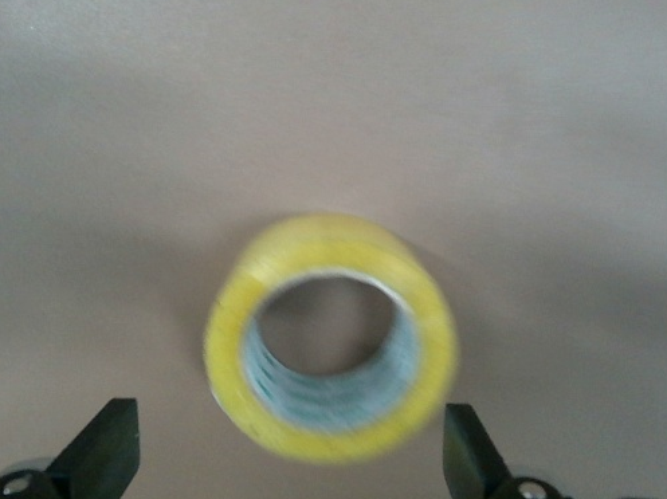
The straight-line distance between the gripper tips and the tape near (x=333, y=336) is 114 mm.
